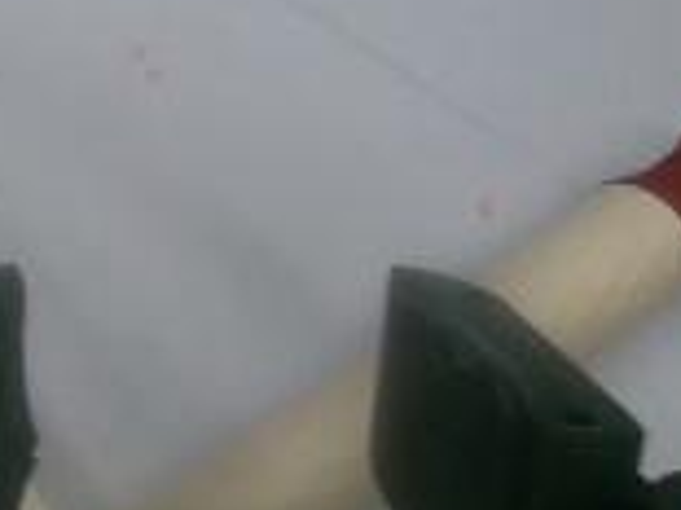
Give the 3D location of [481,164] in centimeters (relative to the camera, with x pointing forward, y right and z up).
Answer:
(20.6, 2.7, 1.8)

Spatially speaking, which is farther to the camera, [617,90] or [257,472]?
[617,90]

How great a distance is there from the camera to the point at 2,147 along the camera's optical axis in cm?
17.6

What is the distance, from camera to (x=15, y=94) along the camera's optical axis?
0.18 m

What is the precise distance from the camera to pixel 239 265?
0.590 feet

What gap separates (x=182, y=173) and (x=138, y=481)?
6.1cm

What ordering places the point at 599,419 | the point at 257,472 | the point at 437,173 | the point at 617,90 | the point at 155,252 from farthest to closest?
1. the point at 617,90
2. the point at 437,173
3. the point at 155,252
4. the point at 257,472
5. the point at 599,419

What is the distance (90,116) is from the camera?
0.605 ft

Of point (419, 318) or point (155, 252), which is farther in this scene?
point (155, 252)

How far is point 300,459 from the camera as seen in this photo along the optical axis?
15.7cm

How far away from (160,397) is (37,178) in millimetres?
49

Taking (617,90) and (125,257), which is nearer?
(125,257)

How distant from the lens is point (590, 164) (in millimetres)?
213

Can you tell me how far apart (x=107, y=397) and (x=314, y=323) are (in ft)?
0.14

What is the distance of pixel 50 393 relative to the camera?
6.25 inches

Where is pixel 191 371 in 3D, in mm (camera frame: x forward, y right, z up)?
(168, -27, -21)

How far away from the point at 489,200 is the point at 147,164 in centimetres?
6.9

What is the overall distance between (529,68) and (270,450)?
4.23 inches

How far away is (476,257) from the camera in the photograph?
196 mm

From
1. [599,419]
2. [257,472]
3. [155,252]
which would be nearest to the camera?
[599,419]

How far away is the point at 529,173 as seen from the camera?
0.21m

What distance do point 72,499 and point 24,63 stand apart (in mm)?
88

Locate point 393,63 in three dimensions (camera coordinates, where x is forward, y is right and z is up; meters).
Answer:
(0.210, 0.010, 0.040)
